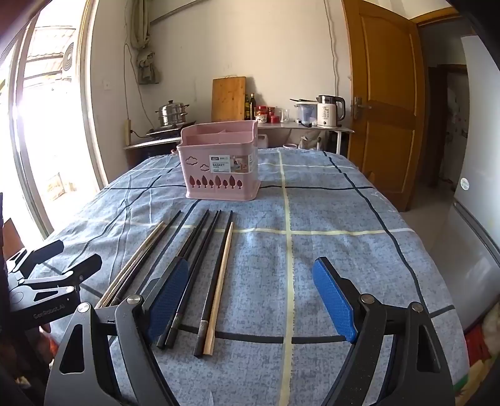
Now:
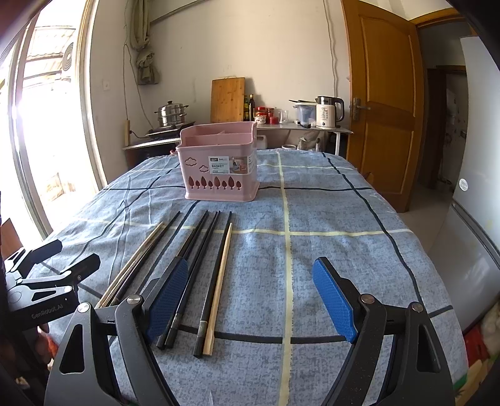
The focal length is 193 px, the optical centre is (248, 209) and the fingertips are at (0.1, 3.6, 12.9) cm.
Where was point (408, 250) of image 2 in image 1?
[409, 249]
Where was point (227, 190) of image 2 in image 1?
[228, 190]
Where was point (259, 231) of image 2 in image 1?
[260, 230]
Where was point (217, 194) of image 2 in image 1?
[217, 193]
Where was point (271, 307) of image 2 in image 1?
[272, 306]
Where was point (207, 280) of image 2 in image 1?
[208, 280]
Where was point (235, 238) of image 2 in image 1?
[236, 238]
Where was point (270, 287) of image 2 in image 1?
[271, 286]
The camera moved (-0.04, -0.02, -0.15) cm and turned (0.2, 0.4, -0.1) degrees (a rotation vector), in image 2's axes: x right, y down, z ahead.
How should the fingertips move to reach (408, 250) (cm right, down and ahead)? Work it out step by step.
Same point in image 1: (409, 249)
Lens distortion: too large to triangulate
Depth by eye ≈ 20.3 cm
Right of the camera ≈ 23.2 cm
Down from the camera ≈ 5.9 cm
Offset = (right, down, depth) - fingertips = (23.2, 5.9, 20.3) - (0.1, 3.6, 12.9) = (23.1, 2.3, 7.4) cm
Between the fingers? no
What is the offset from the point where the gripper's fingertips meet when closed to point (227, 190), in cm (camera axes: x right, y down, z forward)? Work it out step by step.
Same point in image 1: (228, 190)
Lens distortion: small
Corrected for the turn = (228, 190) rotated by (-0.2, -0.4, 0.1) degrees = (227, 191)
Disparity in y = 191 - 190 = 1 px, too small to triangulate
Depth by eye ≈ 36.6 cm
Right of the camera = (x - centre x) · depth / focal length = (227 - 248) · 36.6 / 193 = -4.0 cm
Down from the camera = (y - centre y) · depth / focal length = (190 - 209) · 36.6 / 193 = -3.6 cm
Offset = (right, down, depth) - fingertips = (-4.0, -3.6, 36.6) - (0.1, 3.6, 12.9) = (-4.1, -7.2, 23.7) cm
Between the fingers? no
